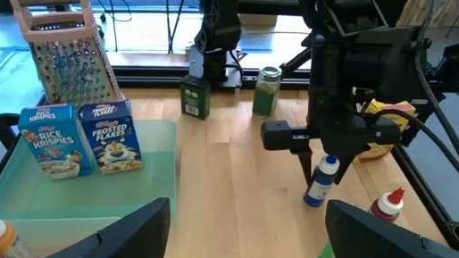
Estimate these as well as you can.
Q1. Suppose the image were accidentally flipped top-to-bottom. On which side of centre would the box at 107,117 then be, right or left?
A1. Left

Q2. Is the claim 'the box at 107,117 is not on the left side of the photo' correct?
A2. No

